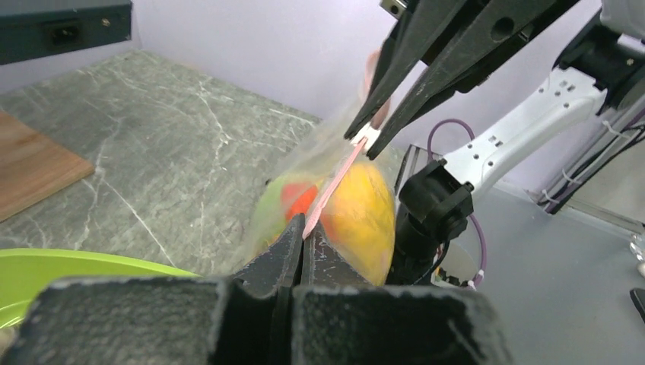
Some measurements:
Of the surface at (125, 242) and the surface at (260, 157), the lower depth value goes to the surface at (125, 242).
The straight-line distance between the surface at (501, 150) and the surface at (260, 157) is 386 millimeters.
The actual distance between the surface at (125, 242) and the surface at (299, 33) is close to 491 millimeters.
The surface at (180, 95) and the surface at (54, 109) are 218 millimeters apart.
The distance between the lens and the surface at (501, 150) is 384 millimeters.
